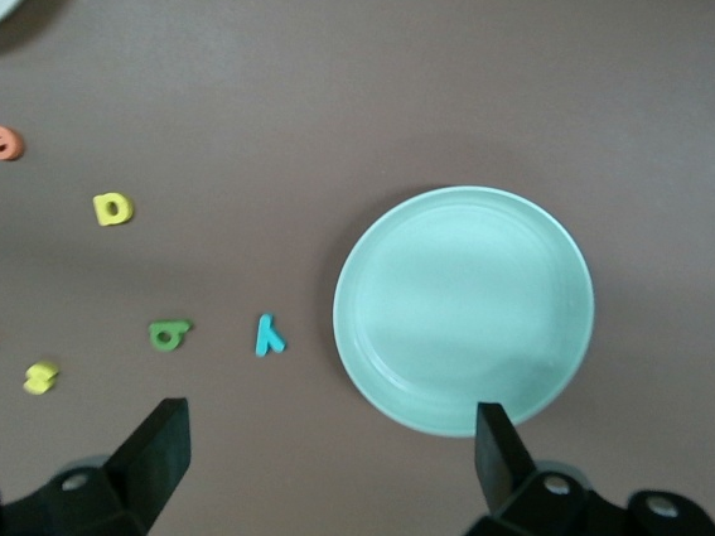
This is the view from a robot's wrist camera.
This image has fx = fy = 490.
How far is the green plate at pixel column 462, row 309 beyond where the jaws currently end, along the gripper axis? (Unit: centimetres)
22.6
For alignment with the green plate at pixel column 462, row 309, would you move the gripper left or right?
right
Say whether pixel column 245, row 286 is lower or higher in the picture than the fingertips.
higher
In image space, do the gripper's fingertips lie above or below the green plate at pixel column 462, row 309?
below
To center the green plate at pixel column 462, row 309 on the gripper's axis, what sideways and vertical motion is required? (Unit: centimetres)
right: 8.8, then down: 2.6
